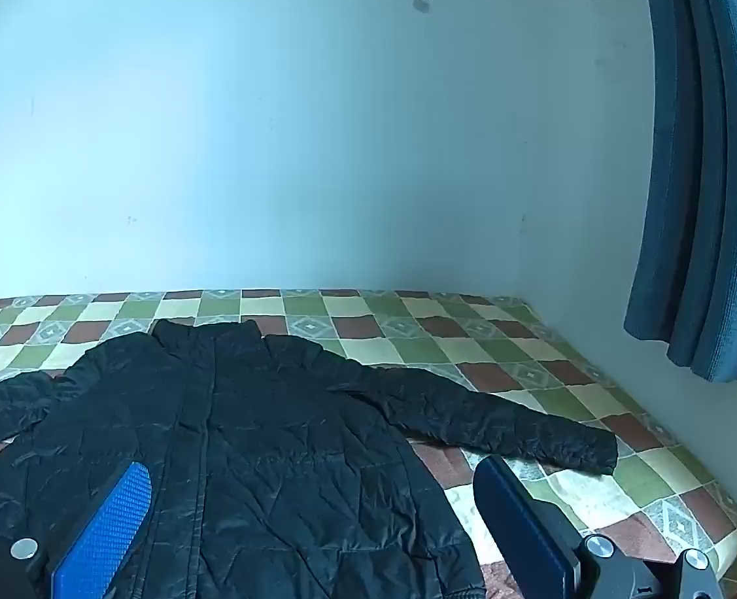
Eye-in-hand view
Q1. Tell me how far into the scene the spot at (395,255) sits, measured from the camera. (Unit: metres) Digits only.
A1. 1.133

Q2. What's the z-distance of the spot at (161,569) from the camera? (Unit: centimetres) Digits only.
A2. 22.7

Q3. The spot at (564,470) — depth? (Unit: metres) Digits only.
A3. 0.480

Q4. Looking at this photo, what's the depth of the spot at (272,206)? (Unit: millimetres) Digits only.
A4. 1021

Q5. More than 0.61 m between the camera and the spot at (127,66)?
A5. Yes

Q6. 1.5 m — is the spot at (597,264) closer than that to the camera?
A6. Yes

